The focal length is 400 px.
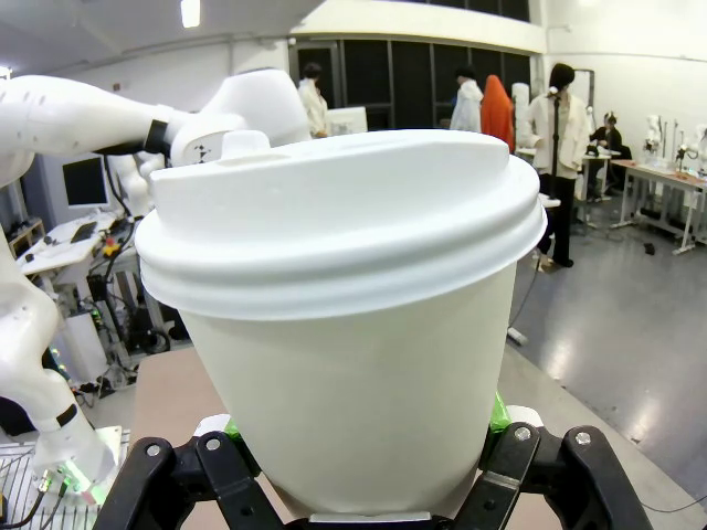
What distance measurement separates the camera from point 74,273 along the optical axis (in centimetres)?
189.7

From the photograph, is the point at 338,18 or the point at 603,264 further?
the point at 338,18

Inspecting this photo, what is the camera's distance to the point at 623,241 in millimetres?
3481

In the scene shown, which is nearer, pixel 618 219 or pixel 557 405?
pixel 557 405

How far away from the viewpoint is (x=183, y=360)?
83.0 centimetres

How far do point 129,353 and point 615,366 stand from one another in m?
2.803

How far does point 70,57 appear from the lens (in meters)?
3.754

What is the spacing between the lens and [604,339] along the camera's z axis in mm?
2078

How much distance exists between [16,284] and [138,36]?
5.100 meters

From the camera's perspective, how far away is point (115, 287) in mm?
2148

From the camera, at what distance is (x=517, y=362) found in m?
1.971

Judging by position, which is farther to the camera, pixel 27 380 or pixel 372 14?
pixel 372 14

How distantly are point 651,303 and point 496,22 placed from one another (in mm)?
5598

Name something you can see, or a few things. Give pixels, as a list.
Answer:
- tall white lidded paper cup (354, 364)

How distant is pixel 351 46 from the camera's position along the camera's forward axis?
552.7cm

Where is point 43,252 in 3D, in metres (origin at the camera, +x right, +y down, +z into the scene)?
(-1.847, -0.143, 1.895)

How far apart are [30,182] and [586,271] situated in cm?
648.1

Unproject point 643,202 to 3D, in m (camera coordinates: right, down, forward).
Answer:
(3.670, -0.932, 4.109)
